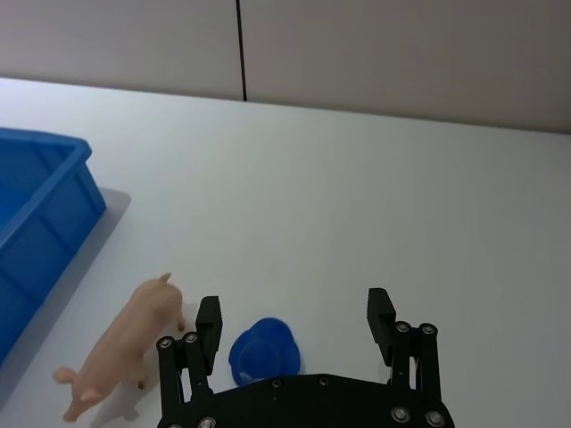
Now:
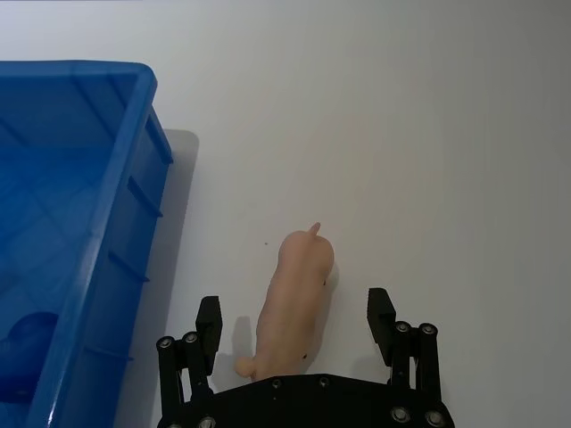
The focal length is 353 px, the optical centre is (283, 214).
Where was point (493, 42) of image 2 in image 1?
[394, 154]
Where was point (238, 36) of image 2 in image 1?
[194, 125]
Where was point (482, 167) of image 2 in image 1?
[349, 253]
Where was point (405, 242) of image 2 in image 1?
[262, 306]
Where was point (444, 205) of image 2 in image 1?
[306, 280]
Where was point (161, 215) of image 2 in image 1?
[76, 255]
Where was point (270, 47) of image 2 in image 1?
[215, 137]
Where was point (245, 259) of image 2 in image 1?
[128, 299]
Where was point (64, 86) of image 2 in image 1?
[26, 148]
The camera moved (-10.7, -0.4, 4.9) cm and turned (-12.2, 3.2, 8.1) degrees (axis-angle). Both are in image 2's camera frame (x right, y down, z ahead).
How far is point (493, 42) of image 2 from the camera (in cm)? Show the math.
Same point in image 1: (394, 154)
Lens distortion: small
With the camera's turn undone = (394, 154) rotated by (12.2, -3.2, -8.1) degrees = (364, 59)
Shift in x = 364 - 493 = -129 px
Pixels from centre = 364 - 283 = 81 px
Depth = (focal length × move right - pixels from centre × move ahead) / shift = (353 × (-10.7) - 81 × 4.9) / (-129) = (-3777.1 - 396.9) / (-129) = -4174 / (-129) = 32.4 cm
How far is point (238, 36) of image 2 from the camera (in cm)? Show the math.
Same point in image 1: (194, 125)
Lens distortion: small
With the camera's turn undone = (194, 125) rotated by (12.2, -3.2, -8.1) degrees = (146, 54)
Shift in x = 146 - 238 = -92 px
Pixels from centre = 146 - 283 = -137 px
Depth = (focal length × move right - pixels from centre × move ahead) / shift = (353 × (-10.7) - (-137) × 4.9) / (-92) = (-3777.1 - (-671.3)) / (-92) = -3105.8 / (-92) = 33.8 cm
